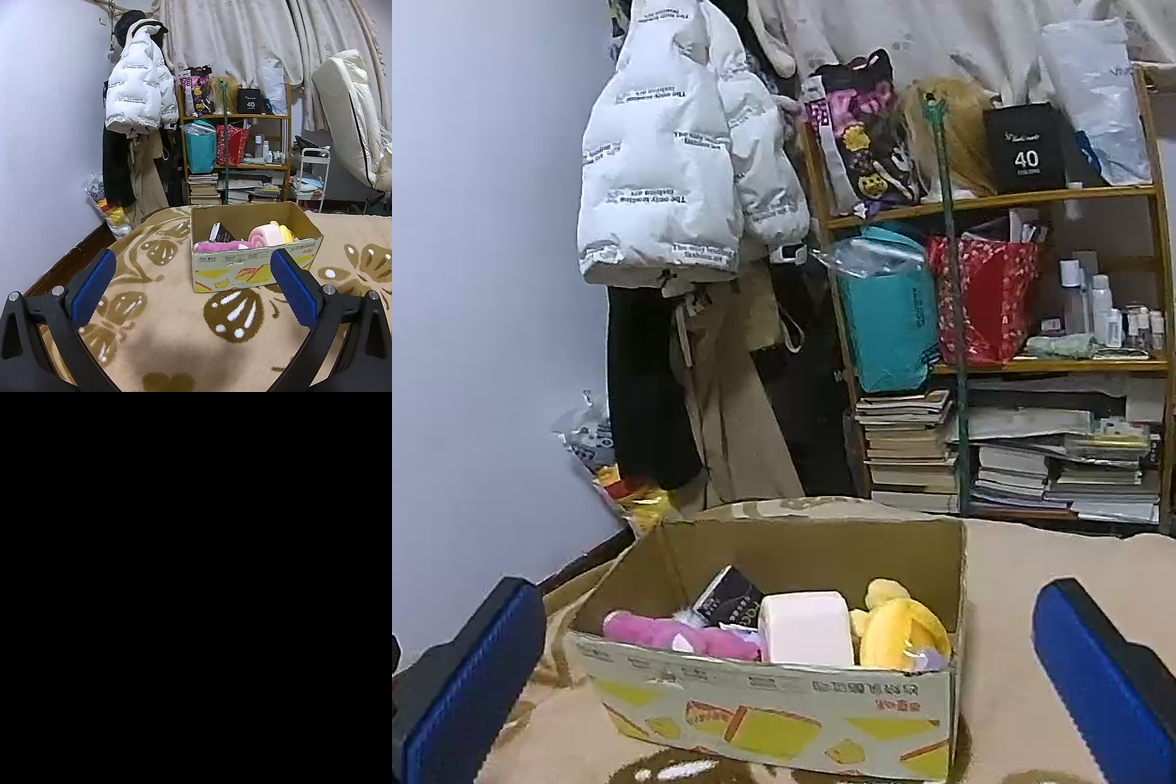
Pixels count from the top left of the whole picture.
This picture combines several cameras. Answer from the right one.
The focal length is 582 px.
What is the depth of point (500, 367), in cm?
121.0
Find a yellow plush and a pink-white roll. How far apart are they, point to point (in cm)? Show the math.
Yellow plush: at (900, 624), depth ≈ 34.5 cm
Pink-white roll: at (809, 627), depth ≈ 33.3 cm
Difference across the image ≈ 5.7 cm
Depth difference = 34.5 − 33.3 = 1.2 cm
Total distance = √(difference across the image² + depth difference²) = √(5.7² + 1.2²) = 5.8 cm
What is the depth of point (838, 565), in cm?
42.6
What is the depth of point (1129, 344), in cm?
100.0
